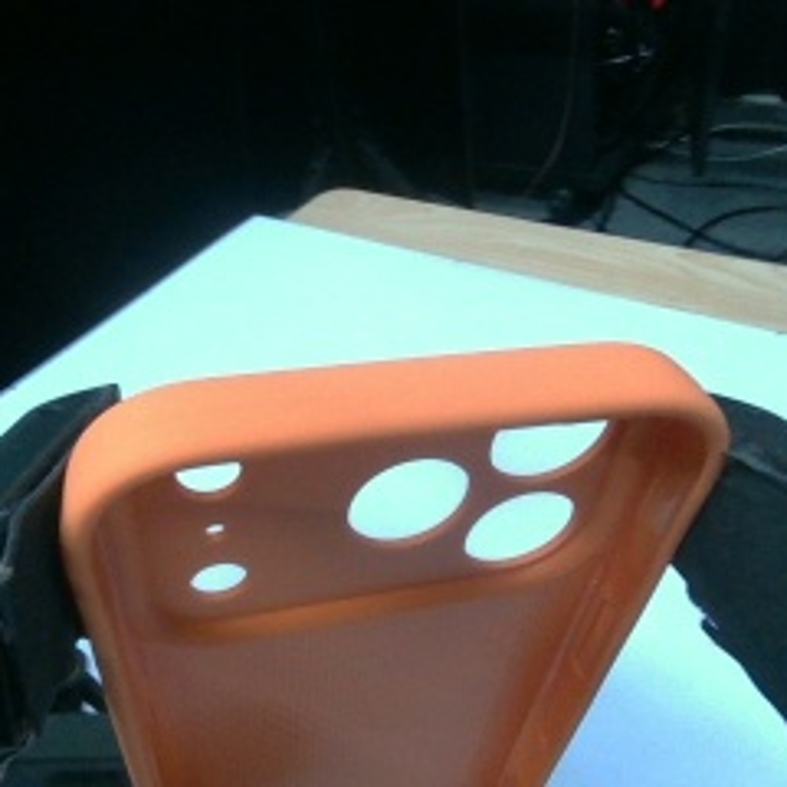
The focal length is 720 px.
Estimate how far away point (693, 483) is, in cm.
8.1
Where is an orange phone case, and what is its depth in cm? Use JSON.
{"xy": [336, 650], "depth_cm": 10.0}
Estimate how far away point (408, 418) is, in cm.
6.9
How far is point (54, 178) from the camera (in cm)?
109.2
